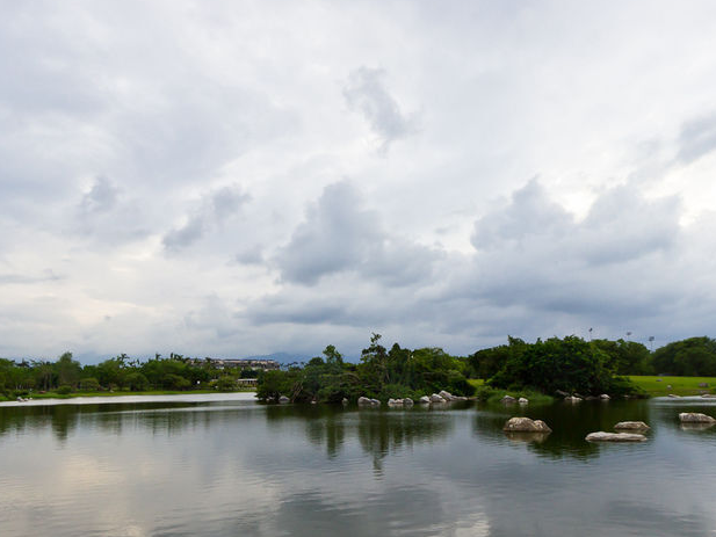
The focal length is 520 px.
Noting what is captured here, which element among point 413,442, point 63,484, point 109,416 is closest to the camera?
point 63,484

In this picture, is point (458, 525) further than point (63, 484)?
No

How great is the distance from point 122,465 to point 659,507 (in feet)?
94.7

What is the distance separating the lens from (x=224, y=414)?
2776 inches

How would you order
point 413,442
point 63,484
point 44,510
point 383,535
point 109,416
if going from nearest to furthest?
point 383,535 < point 44,510 < point 63,484 < point 413,442 < point 109,416

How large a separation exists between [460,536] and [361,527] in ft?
11.6

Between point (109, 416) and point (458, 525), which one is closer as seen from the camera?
point (458, 525)

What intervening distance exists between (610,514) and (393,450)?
19.5m

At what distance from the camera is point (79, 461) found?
32.9m

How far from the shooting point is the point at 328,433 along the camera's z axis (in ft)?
157

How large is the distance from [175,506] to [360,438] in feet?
78.2

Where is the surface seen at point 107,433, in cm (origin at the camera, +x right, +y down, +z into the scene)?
(-2395, 1606, 4894)

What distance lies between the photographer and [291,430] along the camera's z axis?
49555 mm

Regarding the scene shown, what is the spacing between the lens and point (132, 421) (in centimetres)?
6124

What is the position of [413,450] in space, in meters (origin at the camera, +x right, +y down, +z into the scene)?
(4.03, 13.31, 36.27)

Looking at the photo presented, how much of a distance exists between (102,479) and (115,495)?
454 cm

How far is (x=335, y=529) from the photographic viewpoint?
57.5 feet

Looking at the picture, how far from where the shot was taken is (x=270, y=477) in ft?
89.0

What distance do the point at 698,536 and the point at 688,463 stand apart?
15464 mm

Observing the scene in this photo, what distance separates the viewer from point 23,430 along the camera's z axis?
168 feet

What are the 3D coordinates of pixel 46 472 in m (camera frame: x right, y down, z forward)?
(-17.71, 11.82, 29.06)

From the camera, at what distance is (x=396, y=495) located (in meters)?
22.5
